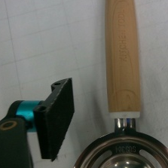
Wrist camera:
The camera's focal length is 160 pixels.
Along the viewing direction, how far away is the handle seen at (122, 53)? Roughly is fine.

10 centimetres.

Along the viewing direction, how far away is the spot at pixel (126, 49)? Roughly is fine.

11 centimetres.

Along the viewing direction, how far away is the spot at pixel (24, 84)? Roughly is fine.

14 centimetres.

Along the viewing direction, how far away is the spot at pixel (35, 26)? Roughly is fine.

14 centimetres.

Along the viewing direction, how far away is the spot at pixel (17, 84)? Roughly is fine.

14 centimetres.

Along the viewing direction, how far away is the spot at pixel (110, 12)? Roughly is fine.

11 centimetres.

